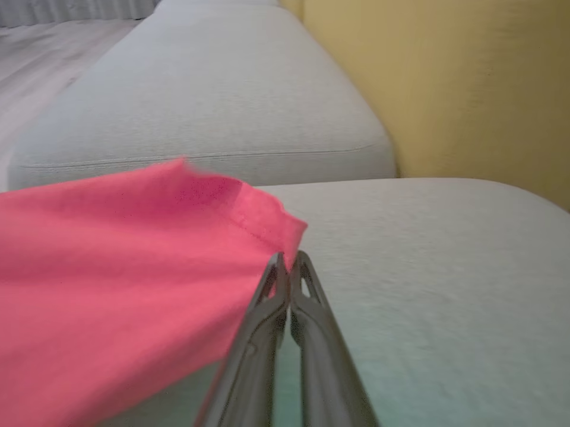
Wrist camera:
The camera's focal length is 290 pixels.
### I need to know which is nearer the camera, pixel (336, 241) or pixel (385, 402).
The nearer one is pixel (385, 402).

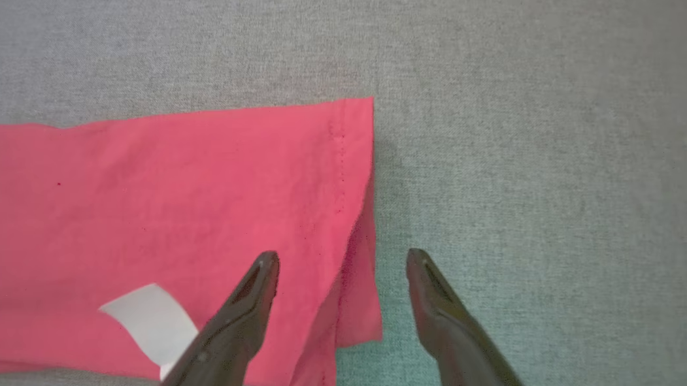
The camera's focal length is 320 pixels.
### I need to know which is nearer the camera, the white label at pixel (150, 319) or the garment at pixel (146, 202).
The nearer one is the white label.

